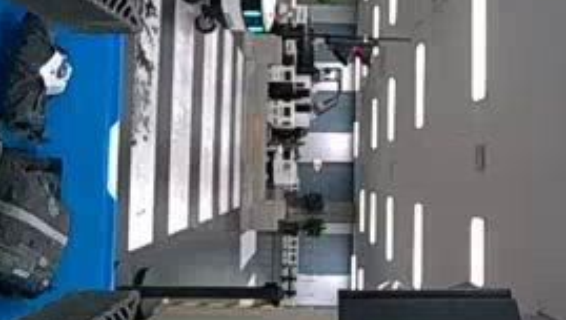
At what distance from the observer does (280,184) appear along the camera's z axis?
33.364ft

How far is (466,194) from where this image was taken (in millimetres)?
4823

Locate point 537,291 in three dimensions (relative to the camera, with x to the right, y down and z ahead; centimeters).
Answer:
(185.8, 96.2, 320.8)

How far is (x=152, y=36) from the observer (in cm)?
303.1

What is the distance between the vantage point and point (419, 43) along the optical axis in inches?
276.58

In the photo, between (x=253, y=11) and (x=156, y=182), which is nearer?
(x=156, y=182)

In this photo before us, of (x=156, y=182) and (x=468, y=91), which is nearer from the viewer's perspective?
(x=156, y=182)

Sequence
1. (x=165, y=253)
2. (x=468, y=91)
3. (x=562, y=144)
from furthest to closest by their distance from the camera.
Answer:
(x=468, y=91), (x=165, y=253), (x=562, y=144)

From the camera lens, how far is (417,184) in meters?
7.057

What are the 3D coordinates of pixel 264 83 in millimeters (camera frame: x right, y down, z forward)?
(-337, -1409, 8403)

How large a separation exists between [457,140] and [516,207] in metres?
1.705

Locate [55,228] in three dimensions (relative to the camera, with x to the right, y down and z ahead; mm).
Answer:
(-204, 62, 419)

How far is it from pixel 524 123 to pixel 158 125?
280.2 cm

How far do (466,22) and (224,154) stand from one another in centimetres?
317.7

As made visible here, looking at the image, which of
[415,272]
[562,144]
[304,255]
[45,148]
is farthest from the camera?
[304,255]

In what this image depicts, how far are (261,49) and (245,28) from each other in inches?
132.35

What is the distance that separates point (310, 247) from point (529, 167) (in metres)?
10.261

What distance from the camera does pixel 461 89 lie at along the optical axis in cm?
510.9

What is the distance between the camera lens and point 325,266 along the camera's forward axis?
13.270 meters

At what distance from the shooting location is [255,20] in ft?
12.411

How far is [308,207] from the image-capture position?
13.278m

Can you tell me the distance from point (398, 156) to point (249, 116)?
2.930 metres

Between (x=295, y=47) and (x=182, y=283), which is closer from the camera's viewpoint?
(x=182, y=283)
